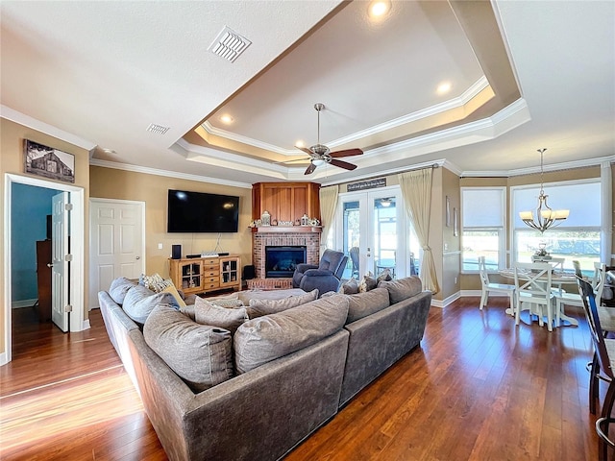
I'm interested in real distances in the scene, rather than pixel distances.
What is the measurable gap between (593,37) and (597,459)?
2.68 metres

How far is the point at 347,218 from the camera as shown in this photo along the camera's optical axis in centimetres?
633

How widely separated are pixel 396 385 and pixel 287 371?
1367mm

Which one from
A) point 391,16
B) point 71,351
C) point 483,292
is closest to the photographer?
point 391,16

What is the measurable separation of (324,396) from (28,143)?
4.07 meters

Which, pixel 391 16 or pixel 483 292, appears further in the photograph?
pixel 483 292

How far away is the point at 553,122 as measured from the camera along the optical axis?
3.00 m

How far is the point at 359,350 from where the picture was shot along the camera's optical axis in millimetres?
2051

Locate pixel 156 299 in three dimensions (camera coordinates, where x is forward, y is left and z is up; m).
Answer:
(2.02, 1.20, -0.54)

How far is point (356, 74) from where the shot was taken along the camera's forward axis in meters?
2.80

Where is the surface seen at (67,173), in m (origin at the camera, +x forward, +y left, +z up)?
(3.37, 3.16, 0.75)

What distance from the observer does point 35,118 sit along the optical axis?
2910mm

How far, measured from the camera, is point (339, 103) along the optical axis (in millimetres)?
3426

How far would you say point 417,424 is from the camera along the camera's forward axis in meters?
1.83

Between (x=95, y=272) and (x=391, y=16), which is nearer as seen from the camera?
(x=391, y=16)

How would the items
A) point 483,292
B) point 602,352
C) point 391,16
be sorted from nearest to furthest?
point 602,352, point 391,16, point 483,292

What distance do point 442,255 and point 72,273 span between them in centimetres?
583

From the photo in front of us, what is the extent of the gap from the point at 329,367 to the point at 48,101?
3610 millimetres

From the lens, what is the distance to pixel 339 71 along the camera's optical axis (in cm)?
275

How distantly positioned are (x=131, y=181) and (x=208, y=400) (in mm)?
5135

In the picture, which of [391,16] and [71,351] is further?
[71,351]

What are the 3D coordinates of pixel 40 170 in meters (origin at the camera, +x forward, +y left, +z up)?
(3.02, 3.14, 0.71)

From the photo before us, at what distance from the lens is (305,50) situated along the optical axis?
241 centimetres
